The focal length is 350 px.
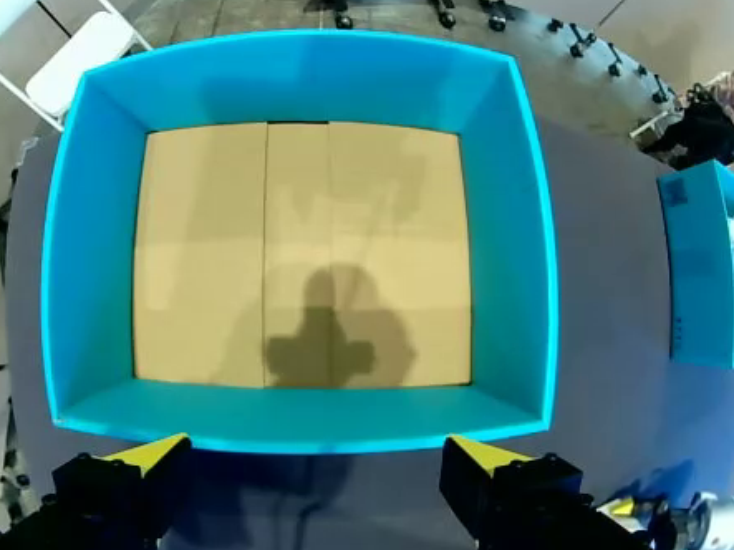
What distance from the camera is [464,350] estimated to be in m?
0.349

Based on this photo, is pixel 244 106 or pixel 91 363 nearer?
pixel 91 363

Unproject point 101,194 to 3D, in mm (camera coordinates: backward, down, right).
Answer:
(-245, -80, -235)

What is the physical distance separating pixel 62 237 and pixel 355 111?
295 mm

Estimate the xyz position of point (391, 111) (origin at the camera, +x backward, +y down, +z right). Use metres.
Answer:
(-0.335, -0.168, 0.030)

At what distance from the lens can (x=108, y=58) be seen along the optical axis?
0.679 meters

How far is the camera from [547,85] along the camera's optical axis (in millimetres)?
1345

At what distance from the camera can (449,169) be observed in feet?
1.202

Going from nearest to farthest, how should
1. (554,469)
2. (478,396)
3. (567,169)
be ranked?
1. (554,469)
2. (478,396)
3. (567,169)

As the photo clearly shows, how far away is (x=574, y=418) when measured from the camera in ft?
1.222

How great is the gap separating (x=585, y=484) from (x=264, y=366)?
47.9 cm

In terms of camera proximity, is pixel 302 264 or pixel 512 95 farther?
pixel 302 264

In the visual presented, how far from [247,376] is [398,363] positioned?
0.490ft

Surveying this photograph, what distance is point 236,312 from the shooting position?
32.2 centimetres

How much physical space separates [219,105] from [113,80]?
112 mm

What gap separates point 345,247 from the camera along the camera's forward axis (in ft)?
1.125

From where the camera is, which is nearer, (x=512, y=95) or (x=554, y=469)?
(x=554, y=469)

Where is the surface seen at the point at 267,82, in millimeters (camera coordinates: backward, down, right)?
(-273, -176, -83)

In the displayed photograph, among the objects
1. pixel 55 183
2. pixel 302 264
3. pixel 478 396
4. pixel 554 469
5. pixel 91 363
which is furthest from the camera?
pixel 302 264

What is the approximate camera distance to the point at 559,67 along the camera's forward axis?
1383 millimetres

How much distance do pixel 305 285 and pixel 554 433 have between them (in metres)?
0.354

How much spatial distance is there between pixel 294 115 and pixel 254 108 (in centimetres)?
4.2

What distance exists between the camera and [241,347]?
31.9 centimetres
